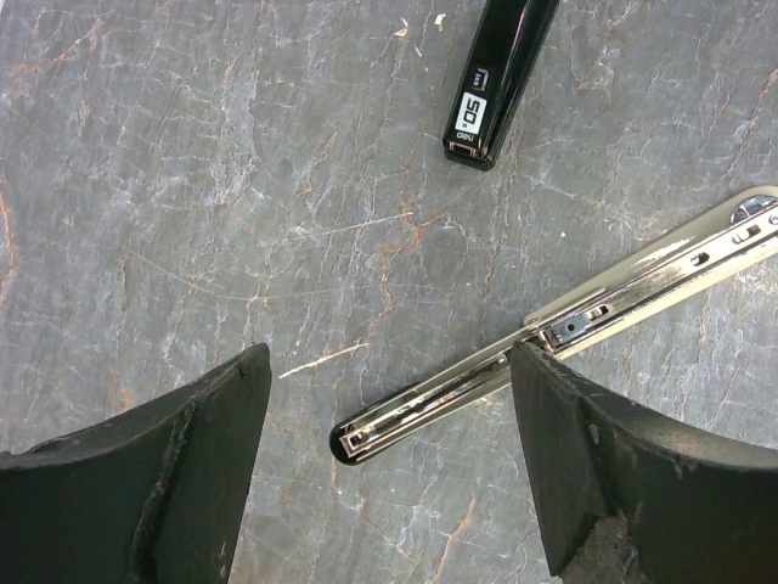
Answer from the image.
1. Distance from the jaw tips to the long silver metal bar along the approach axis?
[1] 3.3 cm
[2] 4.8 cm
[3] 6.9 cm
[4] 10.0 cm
4
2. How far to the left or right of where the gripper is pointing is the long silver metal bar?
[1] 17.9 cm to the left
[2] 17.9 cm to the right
2
